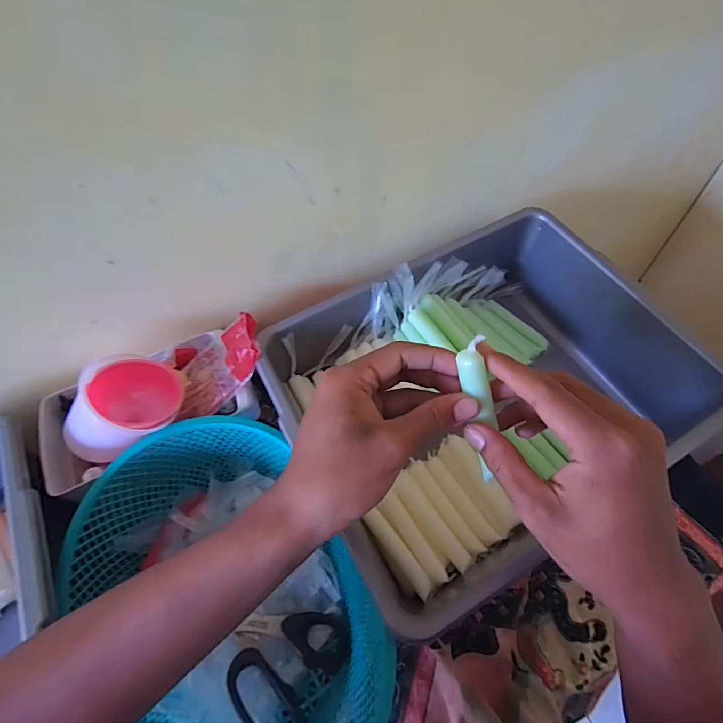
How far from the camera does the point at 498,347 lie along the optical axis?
1.614ft

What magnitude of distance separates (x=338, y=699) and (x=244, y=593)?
8.21 inches

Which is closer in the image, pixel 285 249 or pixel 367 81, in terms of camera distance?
pixel 367 81

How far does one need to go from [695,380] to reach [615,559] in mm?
285

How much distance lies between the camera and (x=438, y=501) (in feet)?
1.384

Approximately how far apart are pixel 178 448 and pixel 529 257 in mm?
464

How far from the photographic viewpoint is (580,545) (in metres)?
0.216

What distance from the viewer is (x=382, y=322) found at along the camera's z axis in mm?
473

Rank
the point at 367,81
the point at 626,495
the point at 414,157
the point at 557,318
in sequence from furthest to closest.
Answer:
the point at 557,318
the point at 414,157
the point at 367,81
the point at 626,495

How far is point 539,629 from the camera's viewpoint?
1.256ft

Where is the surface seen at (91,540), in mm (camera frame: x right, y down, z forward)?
(-234, 156, 378)

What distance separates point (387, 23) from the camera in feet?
1.129

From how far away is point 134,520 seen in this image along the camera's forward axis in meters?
0.413

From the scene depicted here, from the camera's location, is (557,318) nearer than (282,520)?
No

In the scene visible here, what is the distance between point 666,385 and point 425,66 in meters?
0.404

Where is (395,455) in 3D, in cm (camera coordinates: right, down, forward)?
(1.9, 5.2, 23.1)

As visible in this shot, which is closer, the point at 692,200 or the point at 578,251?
the point at 578,251

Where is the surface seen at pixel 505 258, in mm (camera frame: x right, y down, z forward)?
(187, -133, 527)

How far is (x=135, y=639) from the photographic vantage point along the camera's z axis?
21.4 cm

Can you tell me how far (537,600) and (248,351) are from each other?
14.37 inches

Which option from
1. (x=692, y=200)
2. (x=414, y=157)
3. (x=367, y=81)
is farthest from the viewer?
(x=692, y=200)

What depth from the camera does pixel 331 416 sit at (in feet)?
0.777

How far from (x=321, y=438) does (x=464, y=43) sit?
0.401 m
